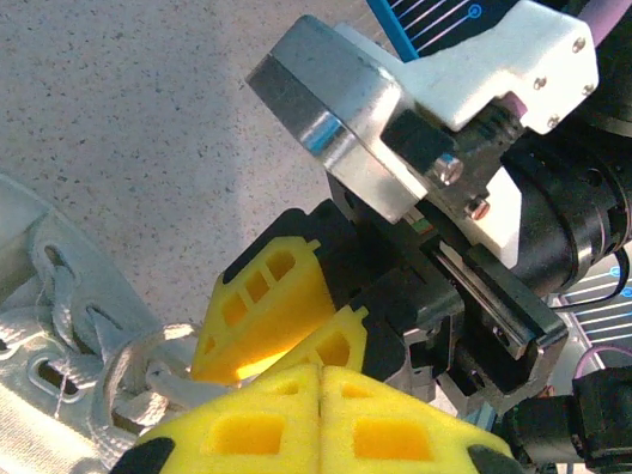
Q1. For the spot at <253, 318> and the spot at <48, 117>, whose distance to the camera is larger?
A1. spot at <48, 117>

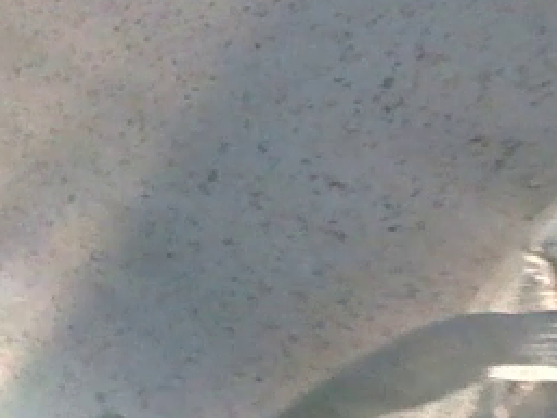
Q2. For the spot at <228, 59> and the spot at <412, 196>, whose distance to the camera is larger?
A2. spot at <228, 59>

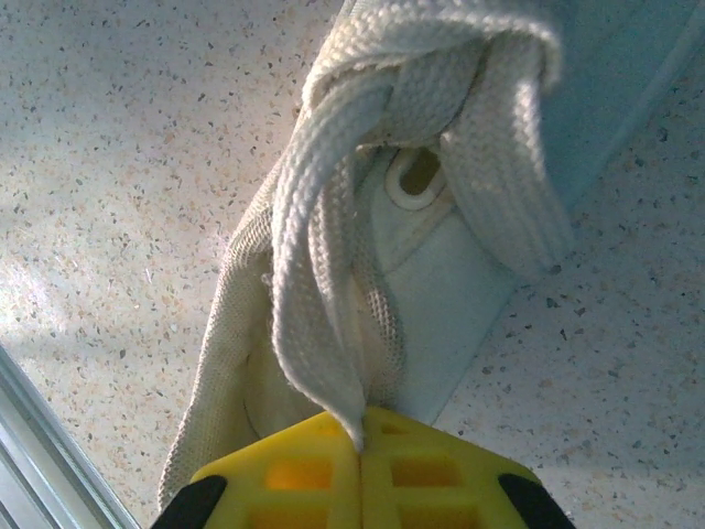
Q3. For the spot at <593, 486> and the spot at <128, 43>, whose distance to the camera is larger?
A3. spot at <128, 43>

